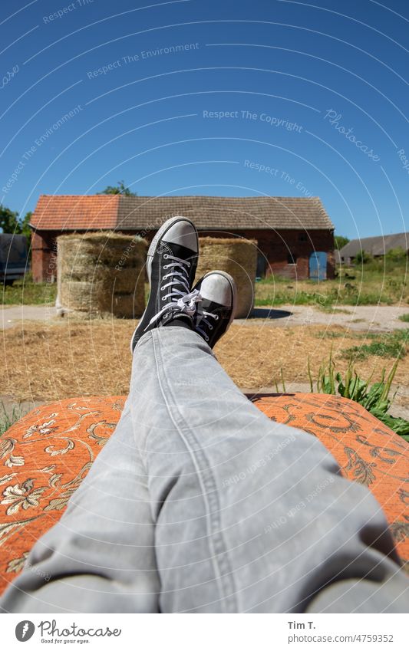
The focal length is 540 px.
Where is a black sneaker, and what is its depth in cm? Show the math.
Position in the image: (170, 275)
Opposite edges: (132, 350), (184, 217)
Span in the image = sqrt((184 - 132)**2 + (350 - 217)**2) = 143 px
True span ~ 25.0 cm
Distance = focal length * true span / span in the image = 540 * 25.0 / 143 = 94.4 cm
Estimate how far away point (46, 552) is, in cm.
54.9
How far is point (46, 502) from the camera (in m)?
0.630
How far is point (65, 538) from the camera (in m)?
0.547
